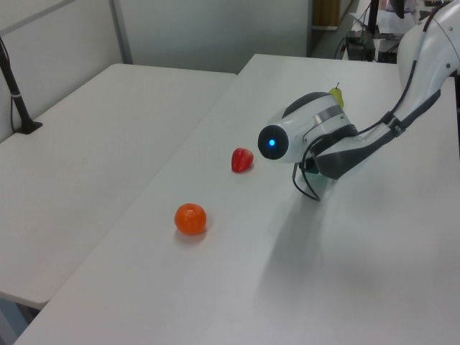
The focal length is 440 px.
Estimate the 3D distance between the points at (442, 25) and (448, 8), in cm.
3.8
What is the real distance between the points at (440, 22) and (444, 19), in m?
0.009
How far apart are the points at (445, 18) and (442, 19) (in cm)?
0.6
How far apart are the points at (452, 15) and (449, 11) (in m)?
0.011
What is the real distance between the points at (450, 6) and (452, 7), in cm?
0.6
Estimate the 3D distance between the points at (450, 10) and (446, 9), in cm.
0.8
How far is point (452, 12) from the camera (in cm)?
74.8
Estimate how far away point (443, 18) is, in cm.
75.2
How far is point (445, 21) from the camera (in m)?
0.748
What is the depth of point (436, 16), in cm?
76.3
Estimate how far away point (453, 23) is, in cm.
74.1
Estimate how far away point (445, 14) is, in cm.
75.3
